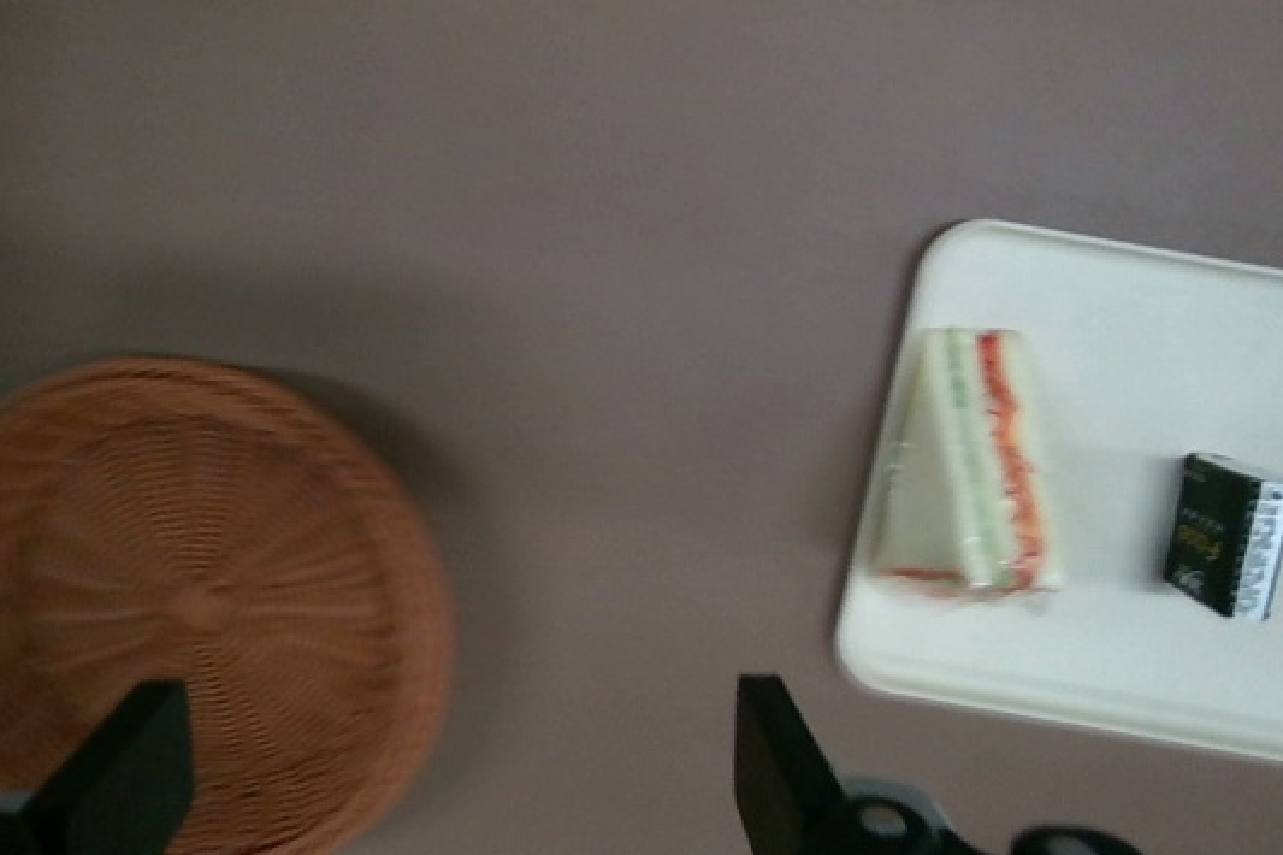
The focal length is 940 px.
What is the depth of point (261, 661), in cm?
53.1
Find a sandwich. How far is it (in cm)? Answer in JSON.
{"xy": [971, 463], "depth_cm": 44.0}
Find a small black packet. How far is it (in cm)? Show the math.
Pixel: (1228, 535)
Edges: (1211, 609), (1241, 470)
Apparent span = √((1241 - 1211)² + (609 - 470)²) = 142 px
Physical span ≈ 7.1 cm
Depth = focal length × physical span / apparent span = 940 × 7.1 / 142 = 47.0 cm
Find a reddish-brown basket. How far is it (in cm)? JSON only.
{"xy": [184, 596], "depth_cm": 53.1}
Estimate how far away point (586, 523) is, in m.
0.52
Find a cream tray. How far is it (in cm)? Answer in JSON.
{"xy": [1146, 632], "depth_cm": 51.5}
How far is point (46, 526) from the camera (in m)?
0.53
